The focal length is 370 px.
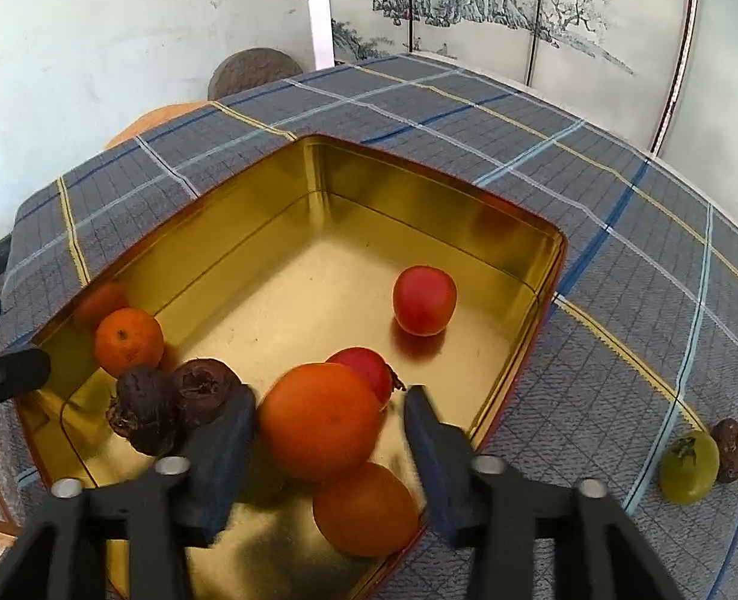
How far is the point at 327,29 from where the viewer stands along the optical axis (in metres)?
1.367

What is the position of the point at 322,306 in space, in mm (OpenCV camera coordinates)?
(-25, 3, 199)

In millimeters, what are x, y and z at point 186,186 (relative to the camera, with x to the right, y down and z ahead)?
(-151, -96, 273)

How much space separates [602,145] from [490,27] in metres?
0.843

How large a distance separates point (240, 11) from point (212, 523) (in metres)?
1.737

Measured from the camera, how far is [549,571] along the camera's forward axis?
0.370 ft

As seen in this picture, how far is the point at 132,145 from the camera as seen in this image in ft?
1.121

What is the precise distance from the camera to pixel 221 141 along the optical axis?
328mm

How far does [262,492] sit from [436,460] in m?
0.093

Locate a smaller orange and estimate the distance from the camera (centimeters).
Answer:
[128, 342], 14.7 centimeters

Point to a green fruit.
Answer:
(689,467)

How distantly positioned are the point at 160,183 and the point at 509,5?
1093 millimetres

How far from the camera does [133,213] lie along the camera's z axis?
25.3cm

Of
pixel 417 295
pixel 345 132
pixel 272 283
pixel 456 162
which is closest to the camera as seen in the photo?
pixel 417 295

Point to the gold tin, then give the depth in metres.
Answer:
[313, 162], 0.234 metres

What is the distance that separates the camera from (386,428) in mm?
157

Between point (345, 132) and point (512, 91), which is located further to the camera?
point (512, 91)

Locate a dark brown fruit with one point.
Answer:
(732, 449)

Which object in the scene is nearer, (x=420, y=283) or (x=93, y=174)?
(x=420, y=283)

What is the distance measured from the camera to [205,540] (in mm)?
58

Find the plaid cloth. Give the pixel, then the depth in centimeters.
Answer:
(632, 312), 19.9 centimeters

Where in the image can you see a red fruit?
[367, 366]

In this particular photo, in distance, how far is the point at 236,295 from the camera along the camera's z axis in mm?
202
